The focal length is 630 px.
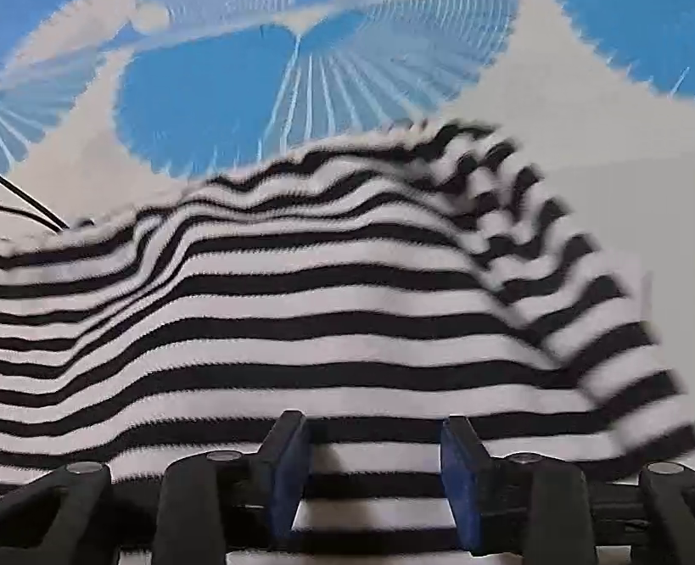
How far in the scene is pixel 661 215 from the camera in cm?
24.4

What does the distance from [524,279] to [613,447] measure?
0.06m

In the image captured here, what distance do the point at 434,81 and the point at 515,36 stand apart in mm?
58

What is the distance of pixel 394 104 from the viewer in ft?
1.04

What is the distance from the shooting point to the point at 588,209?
254mm

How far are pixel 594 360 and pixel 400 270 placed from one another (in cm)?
6.3

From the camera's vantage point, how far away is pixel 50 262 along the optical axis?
0.26 metres

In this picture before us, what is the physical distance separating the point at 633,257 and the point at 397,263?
0.363 feet

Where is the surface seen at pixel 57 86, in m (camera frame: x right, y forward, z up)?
(-0.219, 0.423, 0.146)

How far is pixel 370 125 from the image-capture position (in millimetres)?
313

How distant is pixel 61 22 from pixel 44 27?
21mm

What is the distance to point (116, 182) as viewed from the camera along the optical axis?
0.34 m

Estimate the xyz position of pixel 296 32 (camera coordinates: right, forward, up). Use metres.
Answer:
(-0.033, 0.379, 0.158)

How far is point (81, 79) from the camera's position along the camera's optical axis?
16.50 inches

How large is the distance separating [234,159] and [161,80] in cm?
11.3

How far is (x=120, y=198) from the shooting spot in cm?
33.2

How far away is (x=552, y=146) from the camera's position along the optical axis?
0.913ft

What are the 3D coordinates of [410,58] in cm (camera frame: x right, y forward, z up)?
(3.4, 33.6, 12.5)

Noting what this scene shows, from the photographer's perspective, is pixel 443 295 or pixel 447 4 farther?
pixel 447 4
